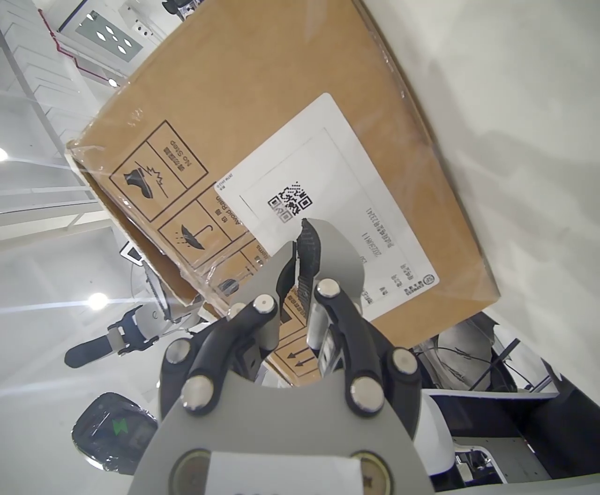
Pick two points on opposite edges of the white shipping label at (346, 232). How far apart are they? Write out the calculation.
Actual span ≈ 13.3 cm
Endpoints: (269, 138), (403, 302)
Span in the image = √((403 − 269)² + (302 − 138)²) = 212 px
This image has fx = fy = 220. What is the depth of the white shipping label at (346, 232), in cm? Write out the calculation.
Depth = focal length × actual span / span in the image = 220 × 13.3 / 212 = 13.8 cm
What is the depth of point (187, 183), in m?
0.13
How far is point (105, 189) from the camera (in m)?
0.13
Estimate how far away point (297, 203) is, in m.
0.13
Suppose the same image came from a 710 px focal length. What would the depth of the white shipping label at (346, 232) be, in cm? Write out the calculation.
Depth = focal length × actual span / span in the image = 710 × 13.3 / 212 = 44.5 cm
